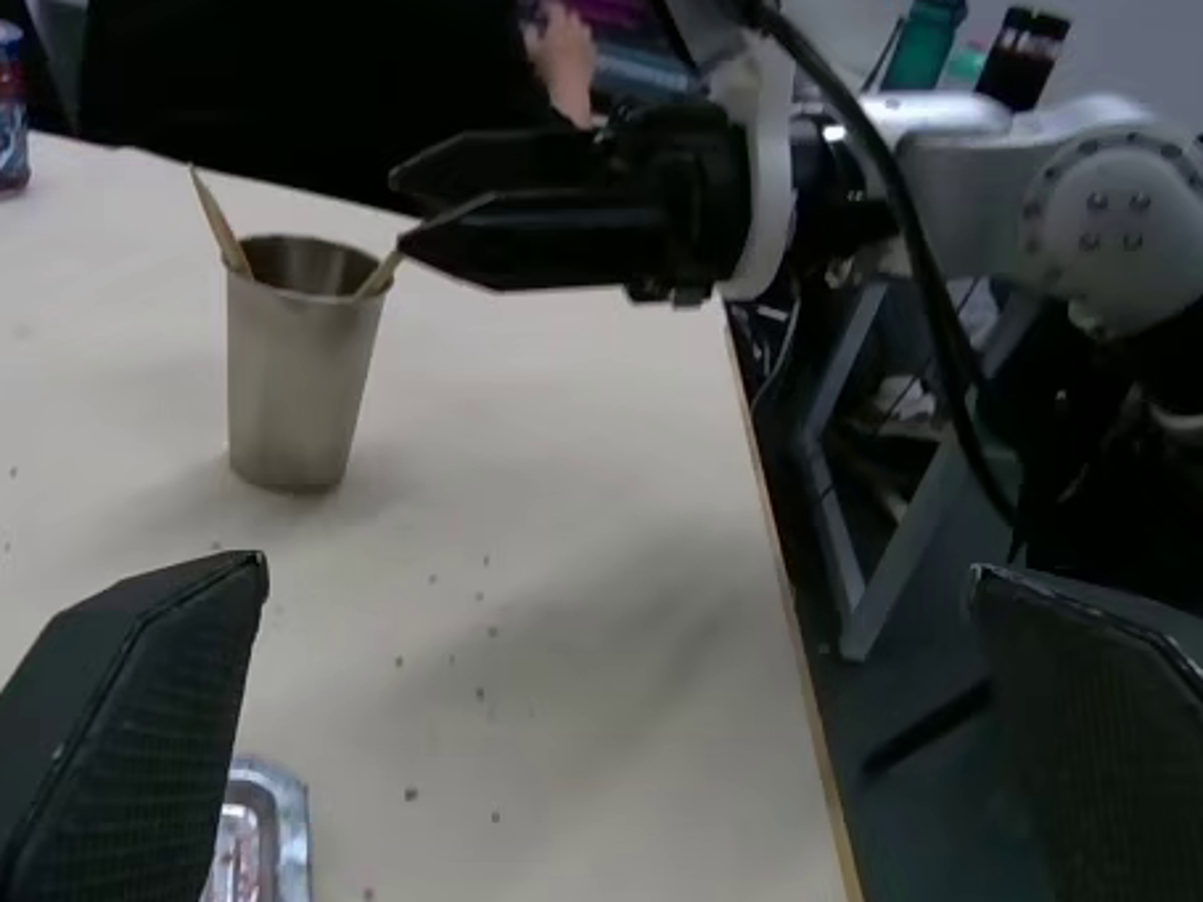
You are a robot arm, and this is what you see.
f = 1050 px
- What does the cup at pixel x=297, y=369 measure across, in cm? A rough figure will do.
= 5
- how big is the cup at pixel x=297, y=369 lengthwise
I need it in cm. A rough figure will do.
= 10
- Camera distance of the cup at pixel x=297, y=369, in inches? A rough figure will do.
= 15
